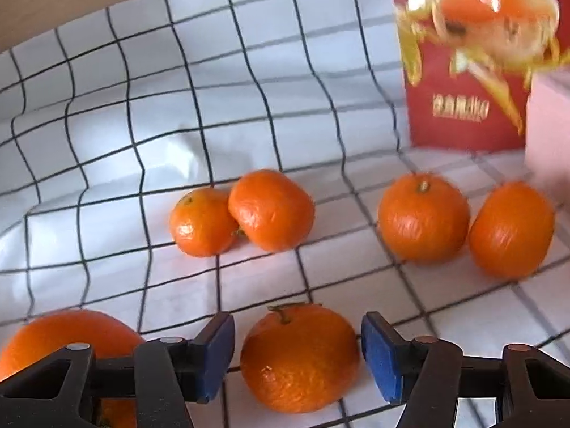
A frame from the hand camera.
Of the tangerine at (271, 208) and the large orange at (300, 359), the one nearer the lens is the large orange.
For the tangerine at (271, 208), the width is five centimetres.
